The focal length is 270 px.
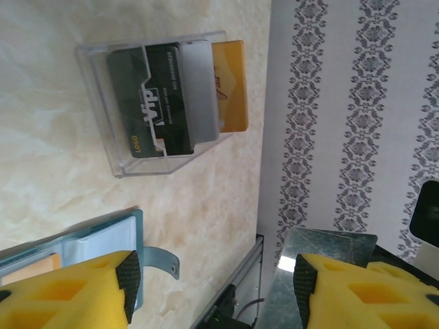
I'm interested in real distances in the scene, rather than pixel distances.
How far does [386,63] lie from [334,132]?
168 millimetres

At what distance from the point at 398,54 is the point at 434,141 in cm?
19.0

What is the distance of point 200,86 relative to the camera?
0.744 feet

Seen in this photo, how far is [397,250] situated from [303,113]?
14.44 inches

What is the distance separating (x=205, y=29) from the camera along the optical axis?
33.9 cm

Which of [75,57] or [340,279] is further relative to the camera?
[75,57]

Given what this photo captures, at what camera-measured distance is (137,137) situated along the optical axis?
228mm

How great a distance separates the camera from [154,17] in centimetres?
25.3

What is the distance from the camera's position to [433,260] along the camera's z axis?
179 millimetres

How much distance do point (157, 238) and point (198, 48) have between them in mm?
200

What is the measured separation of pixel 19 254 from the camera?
163 mm

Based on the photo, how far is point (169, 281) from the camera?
1.080 feet

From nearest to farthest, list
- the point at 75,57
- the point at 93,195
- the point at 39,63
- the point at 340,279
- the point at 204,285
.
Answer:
the point at 340,279 → the point at 39,63 → the point at 75,57 → the point at 93,195 → the point at 204,285

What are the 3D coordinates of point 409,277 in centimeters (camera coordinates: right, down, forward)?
(11.8, 6.8, 16.2)

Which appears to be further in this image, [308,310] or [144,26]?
[144,26]

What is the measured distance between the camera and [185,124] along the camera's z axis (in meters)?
0.220

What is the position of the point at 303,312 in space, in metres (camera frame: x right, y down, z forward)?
(0.028, 0.046, 0.084)
